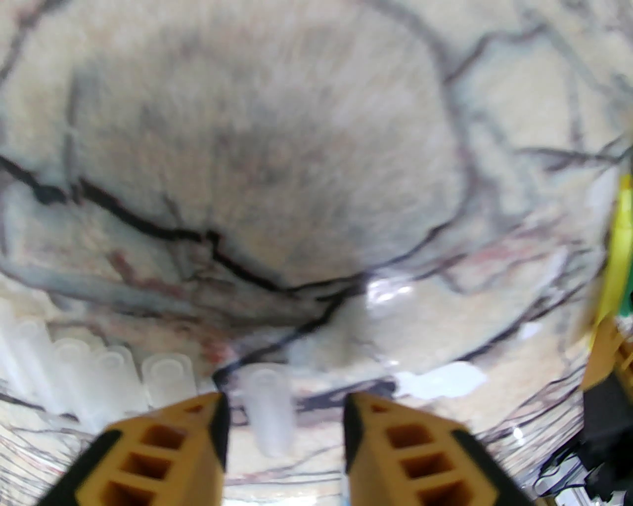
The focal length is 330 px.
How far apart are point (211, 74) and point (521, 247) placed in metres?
0.110

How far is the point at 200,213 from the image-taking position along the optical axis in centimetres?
7.8

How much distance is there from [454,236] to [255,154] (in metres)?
0.061

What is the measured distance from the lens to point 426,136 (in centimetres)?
7.6

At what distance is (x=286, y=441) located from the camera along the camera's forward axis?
0.113 m

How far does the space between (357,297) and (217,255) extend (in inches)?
1.59

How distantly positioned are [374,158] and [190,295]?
0.059 m

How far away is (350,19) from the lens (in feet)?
0.209

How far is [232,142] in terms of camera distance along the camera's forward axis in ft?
0.238

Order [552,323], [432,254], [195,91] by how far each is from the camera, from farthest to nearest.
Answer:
[552,323], [432,254], [195,91]

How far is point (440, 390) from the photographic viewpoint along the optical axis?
11.4 cm

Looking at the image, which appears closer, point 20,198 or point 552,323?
point 20,198

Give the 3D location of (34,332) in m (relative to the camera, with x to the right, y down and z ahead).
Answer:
(-0.088, 0.031, 0.085)

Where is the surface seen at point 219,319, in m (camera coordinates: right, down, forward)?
(-0.019, 0.021, 0.089)

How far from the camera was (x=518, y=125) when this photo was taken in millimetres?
77

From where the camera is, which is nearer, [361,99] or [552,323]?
[361,99]

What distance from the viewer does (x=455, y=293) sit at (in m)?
0.096

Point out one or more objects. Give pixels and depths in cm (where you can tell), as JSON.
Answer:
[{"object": "clear-whitish pen cap", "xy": [269, 412]}, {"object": "marble table", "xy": [277, 163], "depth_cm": 7.6}]
